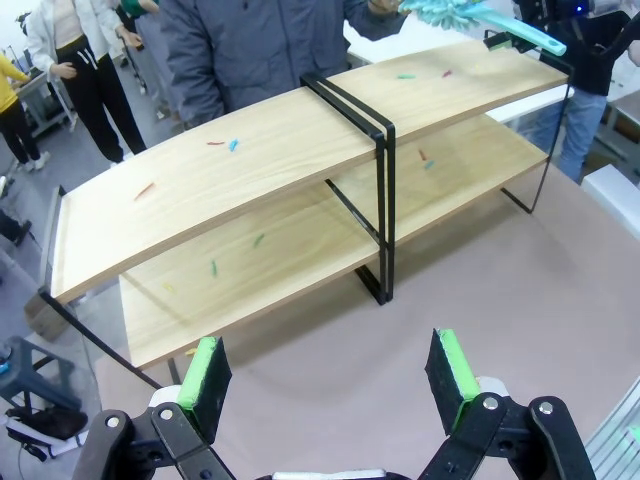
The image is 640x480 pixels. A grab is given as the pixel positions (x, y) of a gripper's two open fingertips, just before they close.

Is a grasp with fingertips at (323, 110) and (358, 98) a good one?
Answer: Yes

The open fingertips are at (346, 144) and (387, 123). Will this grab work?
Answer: No

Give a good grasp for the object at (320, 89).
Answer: [[321, 114], [371, 104]]

